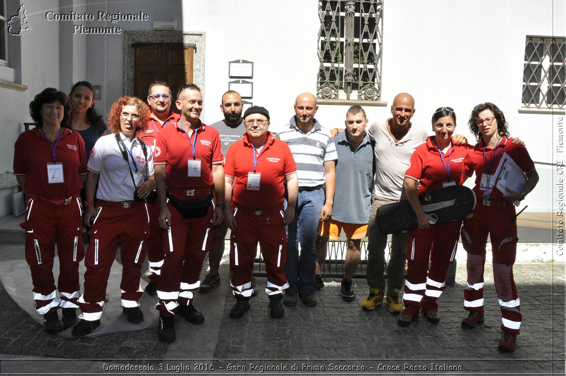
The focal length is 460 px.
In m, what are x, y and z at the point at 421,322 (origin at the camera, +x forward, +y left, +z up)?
(4.50, -1.35, -1.31)

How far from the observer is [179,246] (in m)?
4.03

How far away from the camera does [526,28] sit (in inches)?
365

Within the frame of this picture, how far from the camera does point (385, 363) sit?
3.67 meters

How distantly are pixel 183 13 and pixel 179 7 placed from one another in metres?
0.14

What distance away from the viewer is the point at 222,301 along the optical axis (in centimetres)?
490

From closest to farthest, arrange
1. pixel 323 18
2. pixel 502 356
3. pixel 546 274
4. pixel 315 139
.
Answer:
pixel 502 356 < pixel 315 139 < pixel 546 274 < pixel 323 18

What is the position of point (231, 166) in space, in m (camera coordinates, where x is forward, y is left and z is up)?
(4.43, 0.49, 0.20)

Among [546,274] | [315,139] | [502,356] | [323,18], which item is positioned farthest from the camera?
[323,18]

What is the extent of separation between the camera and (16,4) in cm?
763

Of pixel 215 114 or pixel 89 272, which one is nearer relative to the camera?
pixel 89 272

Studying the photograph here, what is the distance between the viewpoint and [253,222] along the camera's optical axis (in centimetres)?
441

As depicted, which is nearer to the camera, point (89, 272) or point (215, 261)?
point (89, 272)

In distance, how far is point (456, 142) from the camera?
14.2 ft

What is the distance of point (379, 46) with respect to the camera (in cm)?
917

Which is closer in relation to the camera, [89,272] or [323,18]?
[89,272]

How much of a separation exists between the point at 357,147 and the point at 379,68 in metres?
4.84

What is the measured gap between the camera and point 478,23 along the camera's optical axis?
9.16 m

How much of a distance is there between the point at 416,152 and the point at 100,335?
324 cm

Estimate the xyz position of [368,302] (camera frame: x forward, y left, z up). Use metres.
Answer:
(4.81, -0.89, -1.19)

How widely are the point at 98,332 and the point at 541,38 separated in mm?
9754

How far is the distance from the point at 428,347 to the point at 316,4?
23.2ft

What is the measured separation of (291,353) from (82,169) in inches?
95.3
